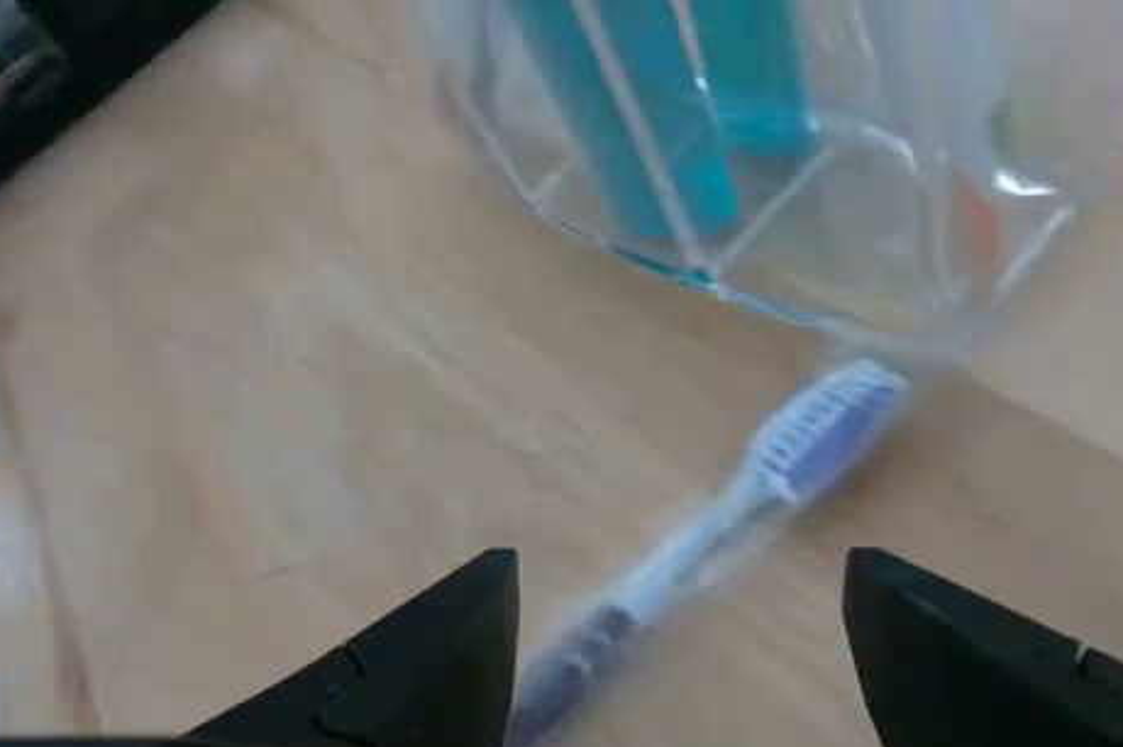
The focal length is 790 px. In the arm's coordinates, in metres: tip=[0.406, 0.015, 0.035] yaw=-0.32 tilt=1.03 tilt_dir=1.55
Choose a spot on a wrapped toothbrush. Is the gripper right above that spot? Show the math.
Wrapped toothbrush: at (689, 560)
Going straight down, the gripper lands at: (757, 658)
Gap right in the image ≈ -0.010 m
Gap up in the image ≈ 0.020 m
Image right, in the arm's axes = (cos(yaw), sin(yaw)) = (cos(-0.32), sin(-0.32)) = (0.949, -0.315)
Image up, in the arm's axes = (-sin(yaw), cos(yaw)) = (0.315, 0.949)
Move = gap right × image right + gap up × image up = -0.010 × (0.949, -0.315) + 0.020 × (0.315, 0.949) = (-0.003, 0.022) m
New position = tip + move = (0.406, 0.015) + (-0.003, 0.022) = (0.403, 0.037) m
Length of the move = √((-0.003)² + 0.022²) = 0.022 m
Lined up (within 0.02 m)? 0.022 ≥ 0.02, so no
